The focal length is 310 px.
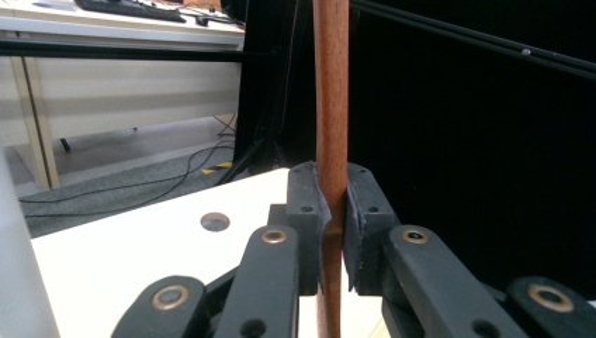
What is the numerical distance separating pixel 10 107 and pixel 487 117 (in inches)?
66.32

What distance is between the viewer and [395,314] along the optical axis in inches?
2.80

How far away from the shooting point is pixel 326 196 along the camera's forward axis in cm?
9.1

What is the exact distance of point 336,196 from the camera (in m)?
0.091

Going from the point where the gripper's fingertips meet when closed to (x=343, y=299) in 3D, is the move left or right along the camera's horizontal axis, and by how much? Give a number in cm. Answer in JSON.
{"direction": "right", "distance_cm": 5.7}

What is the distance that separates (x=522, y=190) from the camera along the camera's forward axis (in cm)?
103.9

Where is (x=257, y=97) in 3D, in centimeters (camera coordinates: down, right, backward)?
(-33.9, -19.1, -145.2)

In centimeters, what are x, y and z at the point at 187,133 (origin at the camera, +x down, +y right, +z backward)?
(-23.8, -72.8, -200.7)

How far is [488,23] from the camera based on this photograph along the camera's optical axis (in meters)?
1.004

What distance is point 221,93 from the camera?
1.773 meters

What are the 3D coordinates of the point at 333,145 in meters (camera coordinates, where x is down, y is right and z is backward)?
(-0.007, 0.010, -0.087)

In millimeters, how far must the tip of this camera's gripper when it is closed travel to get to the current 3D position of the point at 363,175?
18

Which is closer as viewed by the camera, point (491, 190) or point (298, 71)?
point (491, 190)

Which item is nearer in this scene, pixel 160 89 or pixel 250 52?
pixel 250 52

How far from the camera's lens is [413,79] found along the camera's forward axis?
118.9 centimetres

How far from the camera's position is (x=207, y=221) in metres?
0.510

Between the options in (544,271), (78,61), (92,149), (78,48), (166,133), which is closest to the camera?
(78,48)

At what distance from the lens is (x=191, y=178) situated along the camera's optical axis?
1638mm

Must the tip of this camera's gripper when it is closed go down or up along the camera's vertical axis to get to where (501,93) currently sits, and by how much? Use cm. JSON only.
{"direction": "up", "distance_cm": 26.0}

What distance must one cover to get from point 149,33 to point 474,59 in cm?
126.5

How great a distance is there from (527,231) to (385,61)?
81.7 centimetres

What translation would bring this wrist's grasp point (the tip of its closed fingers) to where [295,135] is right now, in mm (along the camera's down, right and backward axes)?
(-181, -22, -1472)

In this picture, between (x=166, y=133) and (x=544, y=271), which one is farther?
(x=166, y=133)

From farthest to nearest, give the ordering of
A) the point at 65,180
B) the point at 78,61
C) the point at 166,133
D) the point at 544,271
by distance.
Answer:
the point at 166,133
the point at 65,180
the point at 78,61
the point at 544,271

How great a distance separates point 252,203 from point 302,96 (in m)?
0.999

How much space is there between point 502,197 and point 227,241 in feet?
3.395

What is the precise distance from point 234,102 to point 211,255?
1.539 meters
